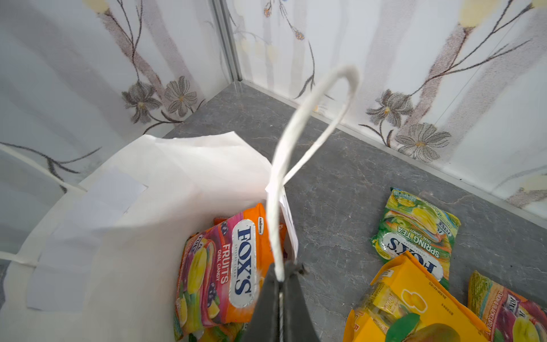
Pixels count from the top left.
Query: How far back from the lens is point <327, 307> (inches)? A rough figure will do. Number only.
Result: 13
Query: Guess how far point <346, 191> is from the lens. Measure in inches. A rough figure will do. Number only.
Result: 17
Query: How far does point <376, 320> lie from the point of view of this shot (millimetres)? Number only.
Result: 264
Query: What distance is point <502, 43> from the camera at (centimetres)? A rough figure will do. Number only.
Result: 29
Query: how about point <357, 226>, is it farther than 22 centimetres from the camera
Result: yes
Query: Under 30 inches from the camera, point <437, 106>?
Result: yes
